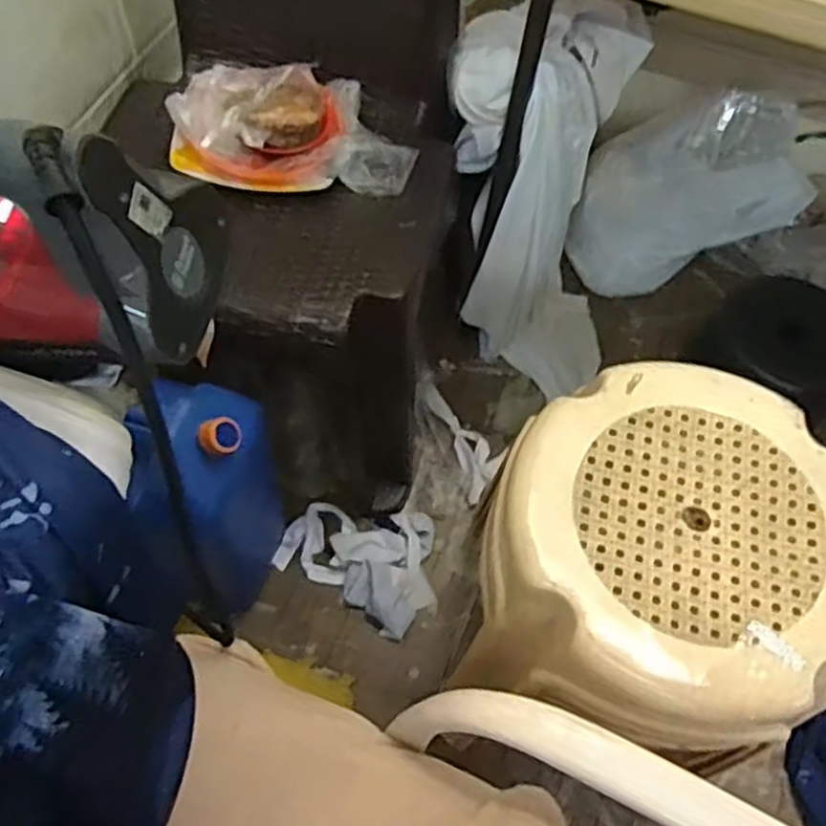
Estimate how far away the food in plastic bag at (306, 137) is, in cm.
94.5
